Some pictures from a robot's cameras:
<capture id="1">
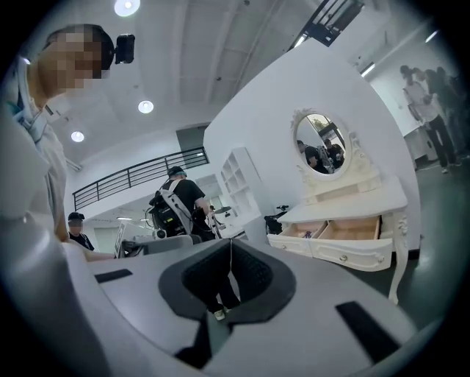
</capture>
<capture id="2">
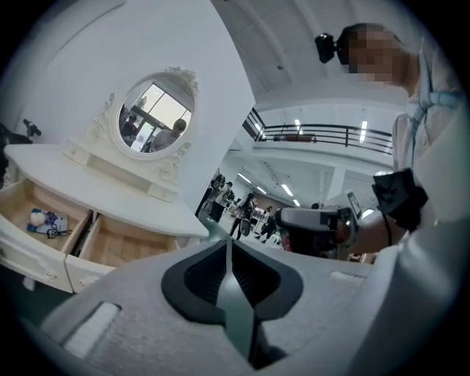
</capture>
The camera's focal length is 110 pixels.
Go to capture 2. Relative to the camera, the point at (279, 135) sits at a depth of 304 centimeters.
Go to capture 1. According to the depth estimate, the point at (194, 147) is 427 centimeters from the camera.
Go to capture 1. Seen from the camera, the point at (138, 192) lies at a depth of 322 centimeters.
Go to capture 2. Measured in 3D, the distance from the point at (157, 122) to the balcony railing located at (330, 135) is 344 centimeters.
